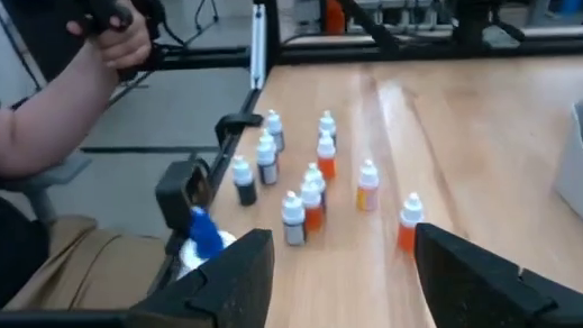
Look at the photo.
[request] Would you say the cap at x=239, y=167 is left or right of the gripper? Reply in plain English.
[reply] Aligning the TCP with the cap at x=239, y=167 requires a shift to the left.
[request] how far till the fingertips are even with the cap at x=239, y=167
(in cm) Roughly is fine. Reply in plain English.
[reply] Looking down the gripper's axis, the fingertips are behind the cap at x=239, y=167 by 22 centimetres.
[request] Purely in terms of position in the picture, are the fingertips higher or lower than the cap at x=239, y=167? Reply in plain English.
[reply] In the picture, the fingertips appear lower than the cap at x=239, y=167.
